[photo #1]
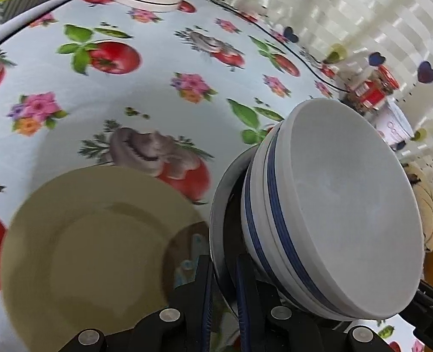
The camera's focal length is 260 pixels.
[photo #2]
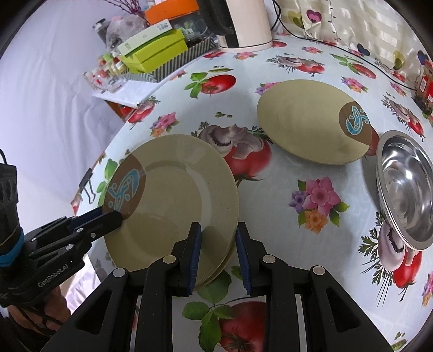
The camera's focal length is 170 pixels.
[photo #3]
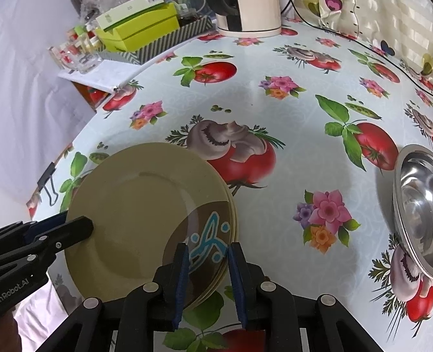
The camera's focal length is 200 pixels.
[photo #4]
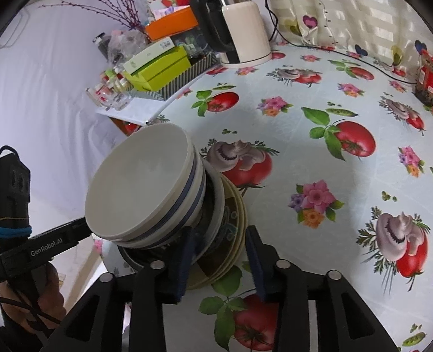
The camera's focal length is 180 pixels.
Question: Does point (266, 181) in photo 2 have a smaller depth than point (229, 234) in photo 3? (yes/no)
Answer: no

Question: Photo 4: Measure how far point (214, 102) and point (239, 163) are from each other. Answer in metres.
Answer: 0.17 m

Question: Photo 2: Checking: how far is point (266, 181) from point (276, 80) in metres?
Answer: 0.19 m

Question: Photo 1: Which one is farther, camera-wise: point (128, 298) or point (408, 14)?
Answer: point (408, 14)

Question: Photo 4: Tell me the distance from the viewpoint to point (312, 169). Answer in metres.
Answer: 0.19 m

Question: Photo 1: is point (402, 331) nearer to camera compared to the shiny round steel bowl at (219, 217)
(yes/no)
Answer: no

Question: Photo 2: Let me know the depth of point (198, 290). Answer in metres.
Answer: 0.13 m

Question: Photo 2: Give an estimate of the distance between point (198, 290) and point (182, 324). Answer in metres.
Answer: 0.05 m

